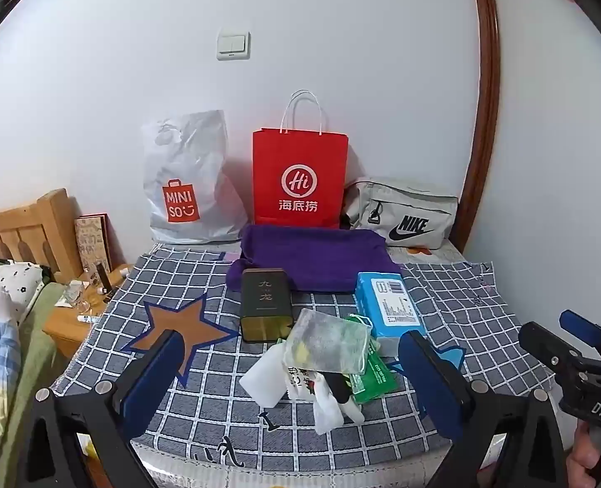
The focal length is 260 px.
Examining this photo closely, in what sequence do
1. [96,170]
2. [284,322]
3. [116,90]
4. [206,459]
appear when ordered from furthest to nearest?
[96,170] → [116,90] → [284,322] → [206,459]

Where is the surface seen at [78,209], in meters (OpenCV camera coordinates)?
(-0.827, -0.148, 0.684)

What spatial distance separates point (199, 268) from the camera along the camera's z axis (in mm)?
534

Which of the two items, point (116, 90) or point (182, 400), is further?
point (116, 90)

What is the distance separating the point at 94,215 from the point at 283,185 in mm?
708

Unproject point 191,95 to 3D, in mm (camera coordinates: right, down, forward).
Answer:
(-296, -418, 580)

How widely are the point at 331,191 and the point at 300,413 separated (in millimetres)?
501

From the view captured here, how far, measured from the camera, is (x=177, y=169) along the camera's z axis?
0.489 metres

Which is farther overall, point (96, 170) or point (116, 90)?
point (96, 170)

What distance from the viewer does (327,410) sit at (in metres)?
0.262

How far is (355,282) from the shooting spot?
489 millimetres

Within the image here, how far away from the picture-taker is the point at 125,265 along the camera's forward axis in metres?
0.799

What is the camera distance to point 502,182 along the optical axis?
61.5 centimetres

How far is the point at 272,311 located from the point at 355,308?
0.181 m

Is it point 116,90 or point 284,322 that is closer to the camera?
point 284,322

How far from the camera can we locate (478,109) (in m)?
0.629

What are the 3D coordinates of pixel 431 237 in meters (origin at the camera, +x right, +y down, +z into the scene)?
(0.381, -0.022, 0.678)

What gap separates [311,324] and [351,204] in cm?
43.5

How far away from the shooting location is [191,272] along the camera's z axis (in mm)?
520

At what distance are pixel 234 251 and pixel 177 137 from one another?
0.297m

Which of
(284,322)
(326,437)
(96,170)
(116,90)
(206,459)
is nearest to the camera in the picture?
(206,459)

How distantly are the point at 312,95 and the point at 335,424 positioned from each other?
72.1 centimetres

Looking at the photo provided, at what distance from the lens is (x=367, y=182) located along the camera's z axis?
64.7cm
